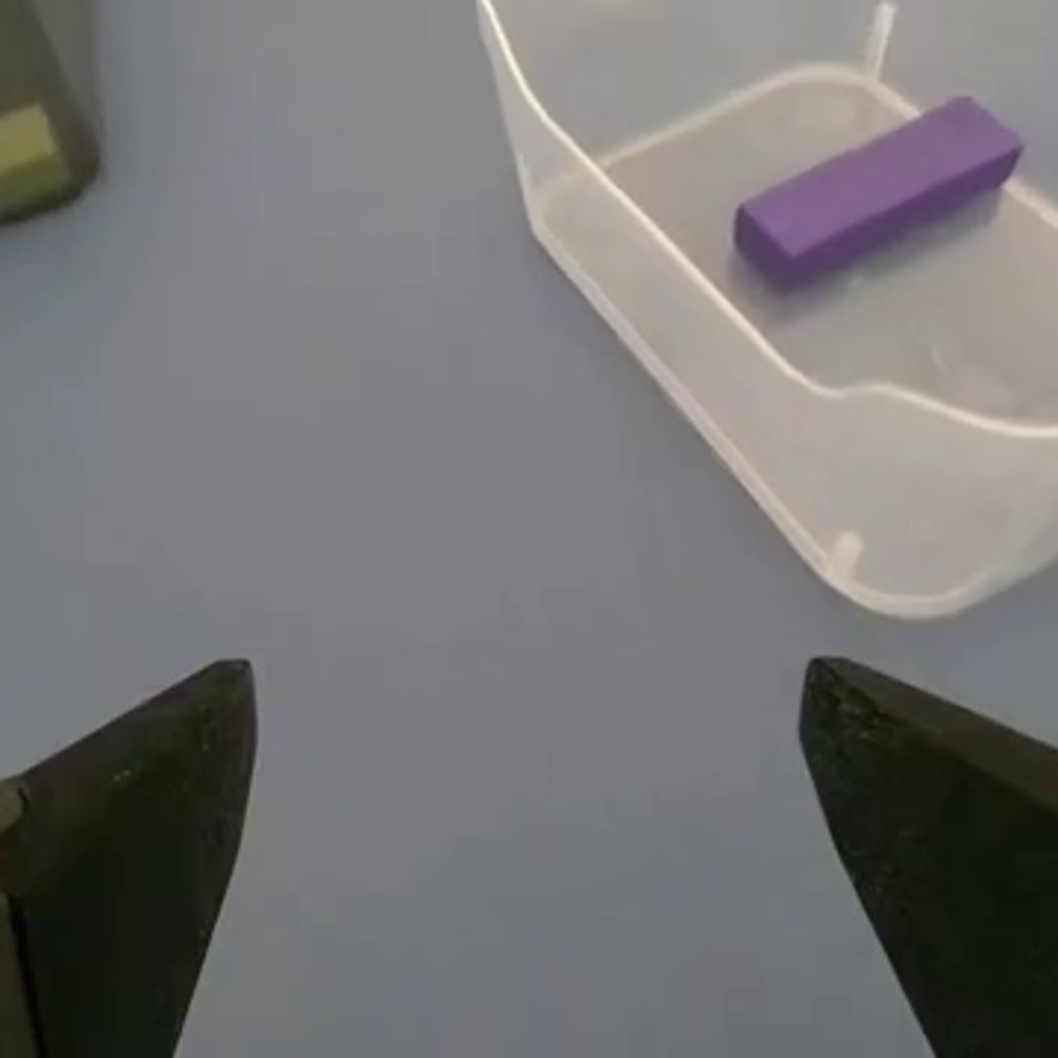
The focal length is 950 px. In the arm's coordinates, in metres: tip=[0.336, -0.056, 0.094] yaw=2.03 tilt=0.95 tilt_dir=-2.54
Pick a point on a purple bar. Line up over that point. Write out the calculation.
Purple bar: pixel (894, 186)
Going straight down, the gripper lands at: (582, 892)
Error right in the image ~ 0.099 m
Error up in the image ~ 0.171 m
Image right, in the arm's axes = (cos(yaw), sin(yaw)) = (cos(2.03), sin(2.03)) = (-0.443, 0.896)
Image up, in the arm's axes = (-sin(yaw), cos(yaw)) = (-0.896, -0.443)
Move = error right * image right + error up * image up = 0.099 * (-0.443, 0.896) + 0.171 * (-0.896, -0.443) = (-0.197, 0.013) m
Goal = tip + move = (0.336, -0.056) + (-0.197, 0.013) = (0.139, -0.043) m
Distance to move = sqrt((-0.197)**2 + 0.013**2) = 0.197 m
Lined up to begin with (within 0.02 m)? 0.197 >= 0.02, so no
